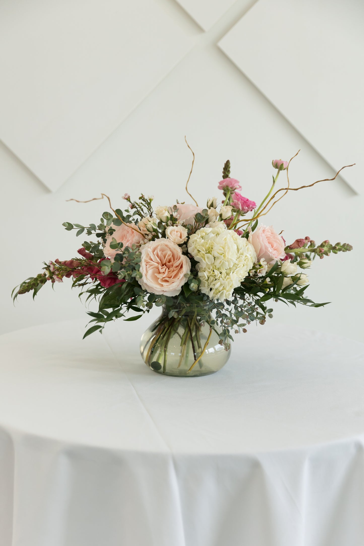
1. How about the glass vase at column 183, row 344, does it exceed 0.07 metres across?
yes
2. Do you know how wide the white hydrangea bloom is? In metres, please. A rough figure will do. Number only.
0.13
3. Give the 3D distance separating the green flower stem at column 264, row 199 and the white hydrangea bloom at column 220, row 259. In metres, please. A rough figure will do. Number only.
0.17
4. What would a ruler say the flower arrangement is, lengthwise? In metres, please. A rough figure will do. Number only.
0.59
